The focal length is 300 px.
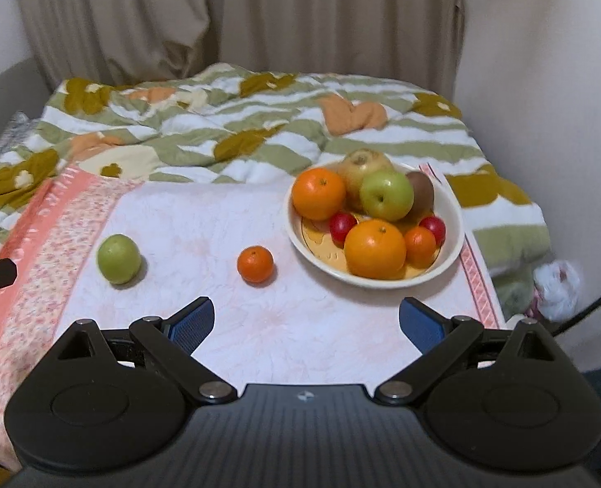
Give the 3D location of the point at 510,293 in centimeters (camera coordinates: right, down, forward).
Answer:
(45.4, 11.5, 55.1)

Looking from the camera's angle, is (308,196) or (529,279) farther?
(529,279)

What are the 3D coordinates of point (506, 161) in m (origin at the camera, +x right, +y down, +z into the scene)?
(0.706, -0.273, 0.855)

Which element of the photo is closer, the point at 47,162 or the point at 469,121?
the point at 47,162

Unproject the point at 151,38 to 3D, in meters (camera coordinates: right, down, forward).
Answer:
(-0.683, -0.920, 1.041)

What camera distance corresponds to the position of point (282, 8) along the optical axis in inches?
41.50

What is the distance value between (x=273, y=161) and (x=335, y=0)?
0.930 metres

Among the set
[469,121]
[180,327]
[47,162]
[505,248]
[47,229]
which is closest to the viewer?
[180,327]

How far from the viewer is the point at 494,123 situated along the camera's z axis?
35.14 inches

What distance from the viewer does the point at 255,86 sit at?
1070 mm

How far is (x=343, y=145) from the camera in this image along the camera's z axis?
814mm

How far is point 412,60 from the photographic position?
3.979 feet

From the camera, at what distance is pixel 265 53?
4.091 ft

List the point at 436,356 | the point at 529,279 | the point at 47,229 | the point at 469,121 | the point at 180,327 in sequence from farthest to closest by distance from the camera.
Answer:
the point at 469,121
the point at 529,279
the point at 47,229
the point at 180,327
the point at 436,356

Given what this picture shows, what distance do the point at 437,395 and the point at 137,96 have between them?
4.081ft

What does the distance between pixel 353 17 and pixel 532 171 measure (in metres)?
0.976

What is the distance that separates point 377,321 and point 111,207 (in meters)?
0.387

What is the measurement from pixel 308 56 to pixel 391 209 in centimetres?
127.3

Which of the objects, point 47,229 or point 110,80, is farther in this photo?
point 110,80

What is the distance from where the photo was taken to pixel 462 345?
74mm

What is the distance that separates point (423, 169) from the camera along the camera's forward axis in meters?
0.433

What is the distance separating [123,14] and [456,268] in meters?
1.542

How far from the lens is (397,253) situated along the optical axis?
270 mm
